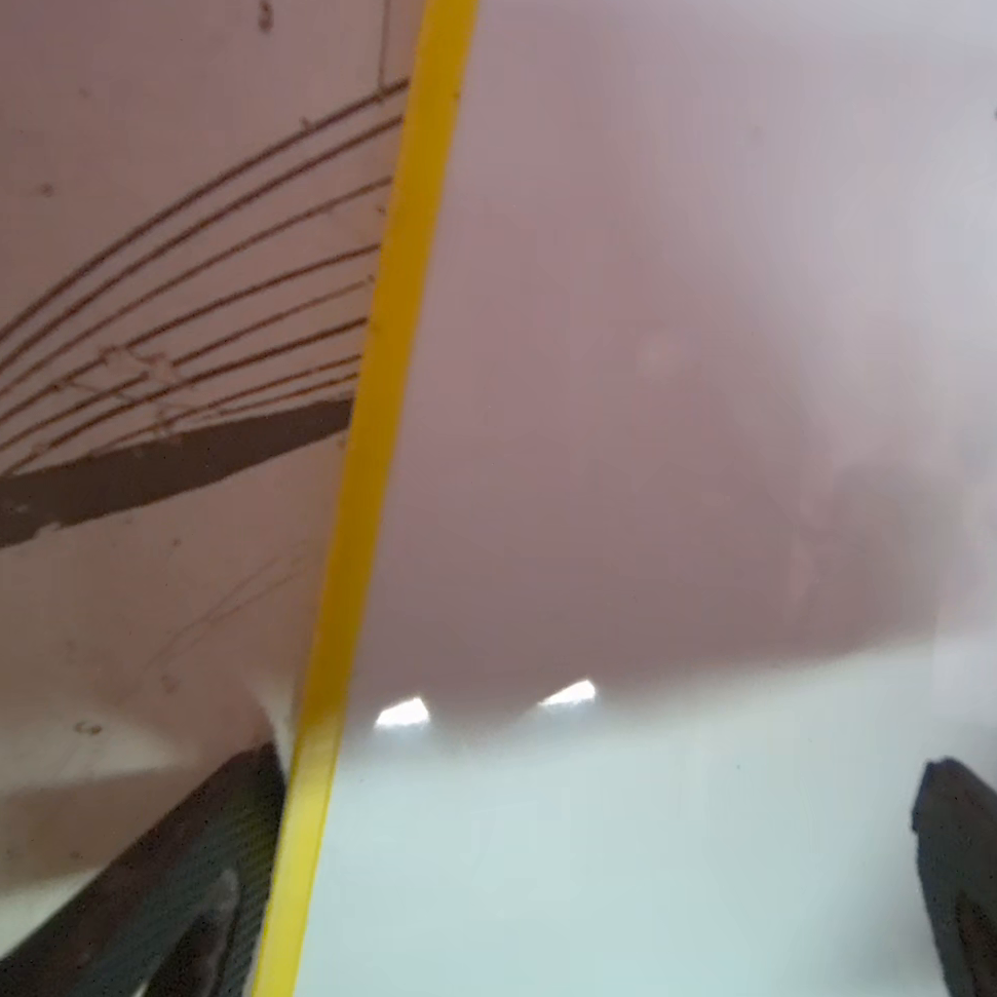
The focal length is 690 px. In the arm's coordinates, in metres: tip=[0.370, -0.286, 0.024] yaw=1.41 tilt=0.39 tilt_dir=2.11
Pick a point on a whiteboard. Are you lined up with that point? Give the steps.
Whiteboard: at (995, 176)
Where the gripper would land: (582, 742)
Error right in the picture ≈ 0.060 m
Error up in the picture ≈ 0.078 m
Picture right, in the arm's axes = (cos(yaw), sin(yaw)) = (cos(1.41), sin(1.41)) = (0.160, 0.987)
Picture up, in the arm's axes = (-sin(yaw), cos(yaw)) = (-0.987, 0.160)
Move = error right × picture right + error up × picture up = 0.060 × (0.160, 0.987) + 0.078 × (-0.987, 0.160) = (-0.067, 0.072) m
New position = tip + move = (0.370, -0.286) + (-0.067, 0.072) = (0.303, -0.214) m
Length of the move = √((-0.067)² + 0.072²) = 0.098 m
Lined up (within 0.02 m)? 0.098 ≥ 0.02, so no
